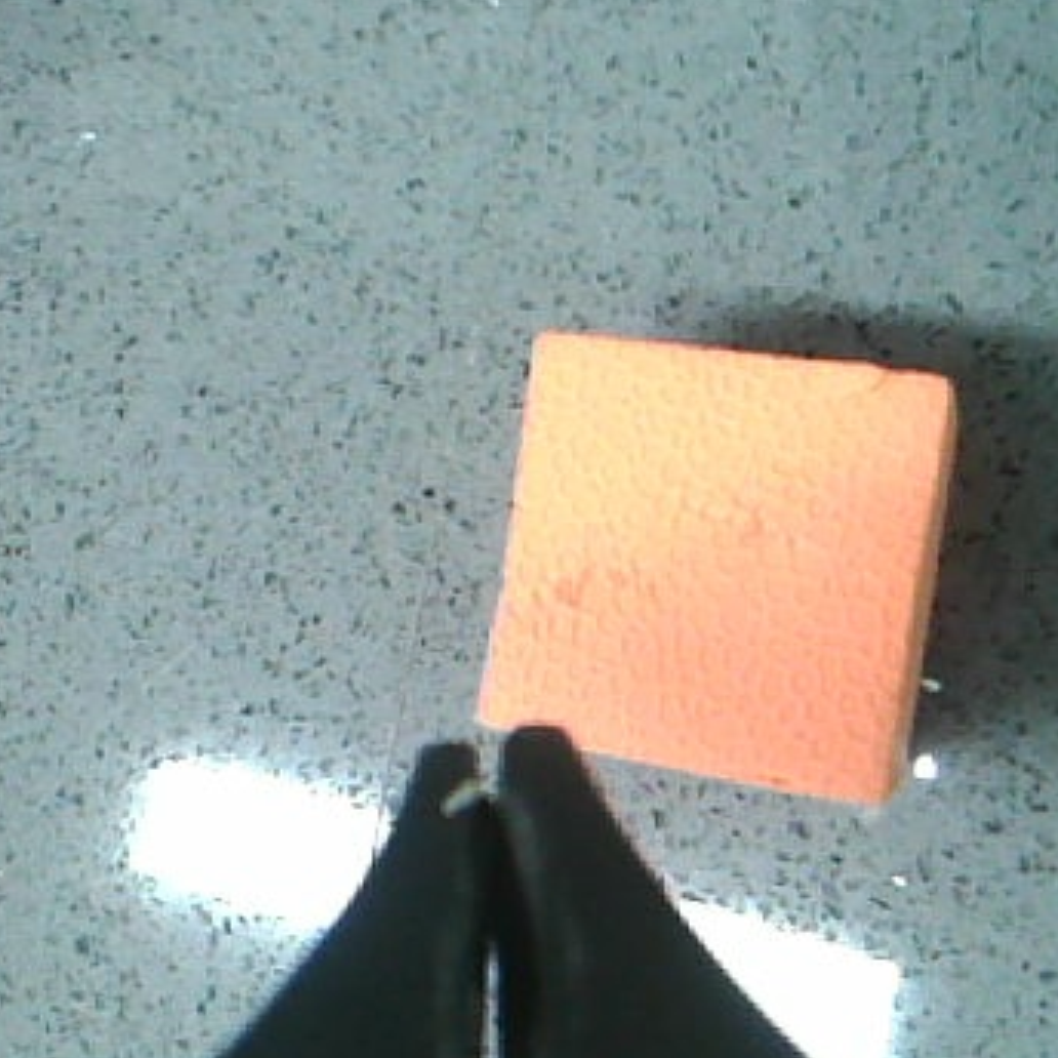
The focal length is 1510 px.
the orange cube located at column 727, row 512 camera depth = 21.3 cm
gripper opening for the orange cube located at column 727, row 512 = 5.9 cm
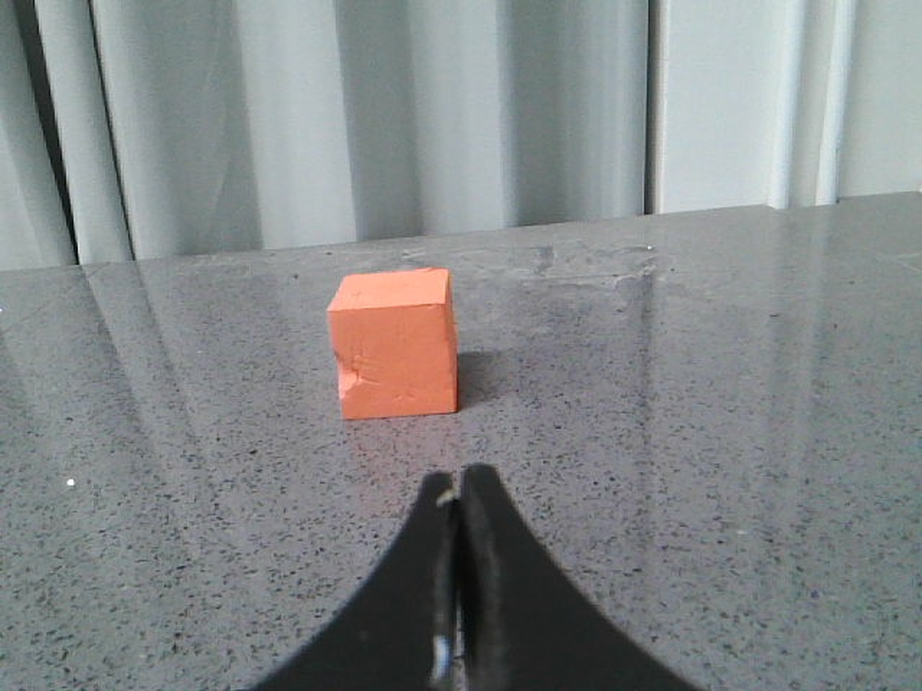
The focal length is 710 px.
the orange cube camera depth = 34.9 cm
